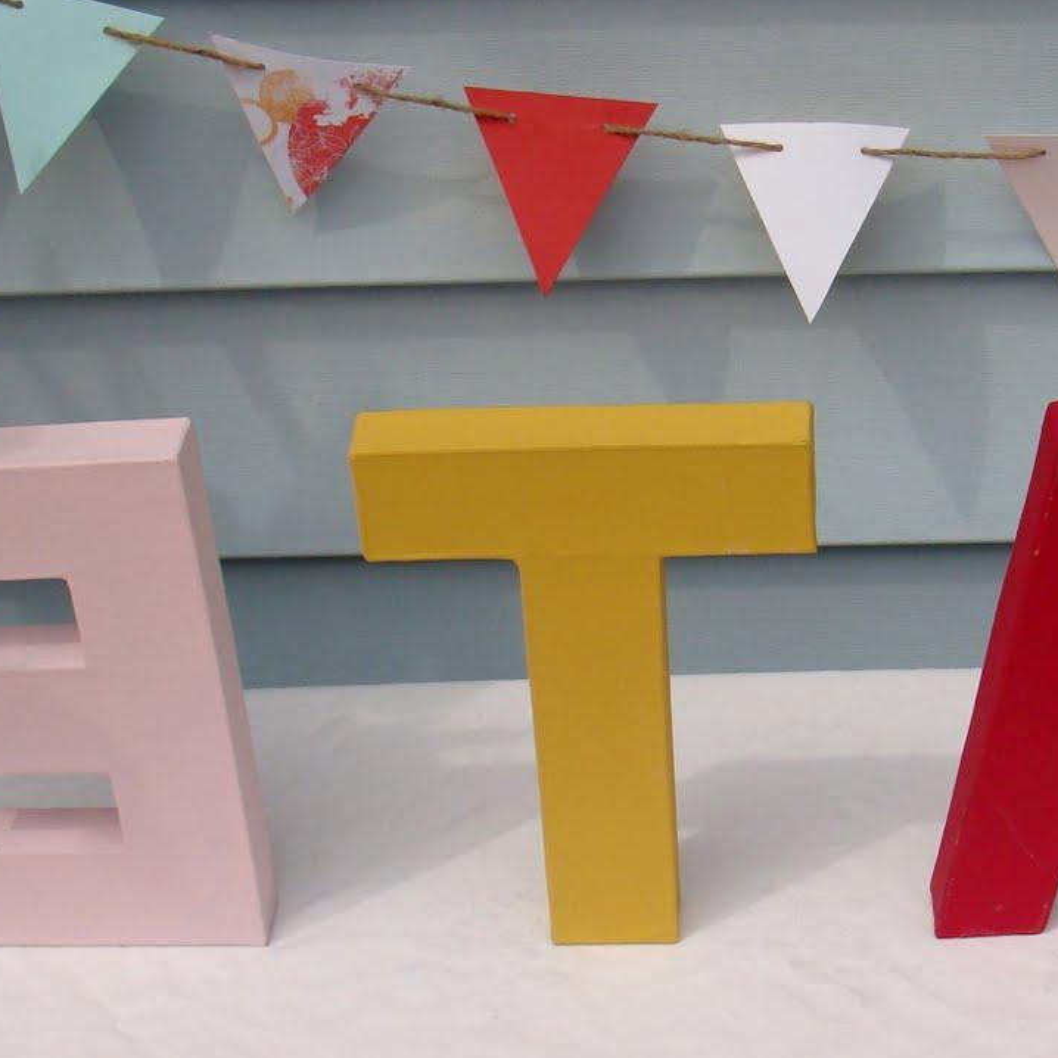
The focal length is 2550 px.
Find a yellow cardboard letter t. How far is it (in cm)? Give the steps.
Pixel: (593, 596)
Edges: (575, 407), (631, 940)
Size in the image = sqrt((631 - 575)**2 + (940 - 407)**2) = 536 px
Real size ~ 19.4 cm
Depth = focal length * real size / size in the image = 2550 * 19.4 / 536 = 92.3 cm
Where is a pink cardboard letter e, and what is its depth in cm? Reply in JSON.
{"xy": [46, 677], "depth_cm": 94.7}
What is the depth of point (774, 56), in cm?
104.8
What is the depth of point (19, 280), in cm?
108.1
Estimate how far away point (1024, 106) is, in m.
1.056
